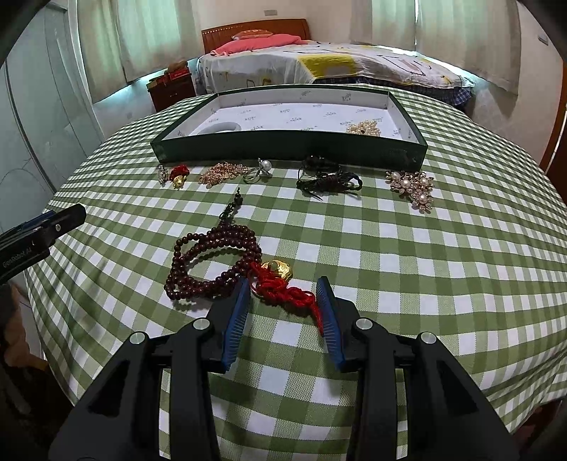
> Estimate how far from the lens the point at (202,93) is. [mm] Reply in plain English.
In this image, the depth of the point at (202,93) is roughly 2025 mm.
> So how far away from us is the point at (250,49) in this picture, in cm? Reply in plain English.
In this image, the depth of the point at (250,49) is roughly 153.4 cm.
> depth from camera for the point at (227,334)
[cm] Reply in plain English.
The z-distance from the camera to the point at (227,334) is 7.3 cm.
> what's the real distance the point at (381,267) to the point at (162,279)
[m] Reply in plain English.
Going straight from the point at (381,267) to the point at (162,279) covers 0.158 m.
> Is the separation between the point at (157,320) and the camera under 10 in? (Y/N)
Y
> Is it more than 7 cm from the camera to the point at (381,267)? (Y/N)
Y
